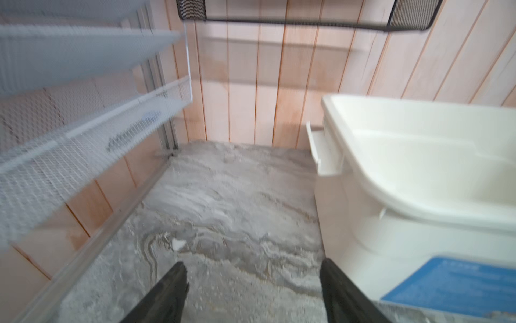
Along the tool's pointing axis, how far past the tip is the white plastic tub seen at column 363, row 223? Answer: 55 millimetres
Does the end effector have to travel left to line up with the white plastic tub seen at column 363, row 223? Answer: no
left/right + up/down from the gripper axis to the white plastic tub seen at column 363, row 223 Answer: 96 millimetres right; 22 millimetres down
